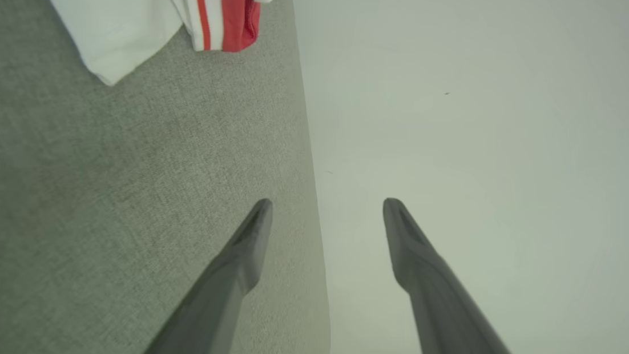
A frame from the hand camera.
**Question:** Work out how far pixel (557, 154) is from the camera's viewpoint.
**Answer:** It's 48.0 cm away.

**Question:** Not the pixel distance, the real one: how far is pixel (492, 37) from pixel (241, 274)?
**Answer:** Somewhere around 56.8 cm.

**Question:** Report the depth value at pixel (241, 274).
**Answer:** 7.8 cm, roughly.

**Question:** Work out how far pixel (516, 260) is from the camera's viewpoint.
**Answer:** The depth is 54.5 cm.

**Question:** What's the z-distance of pixel (254, 63) from the camera?
**Answer:** Estimated at 24.0 cm.

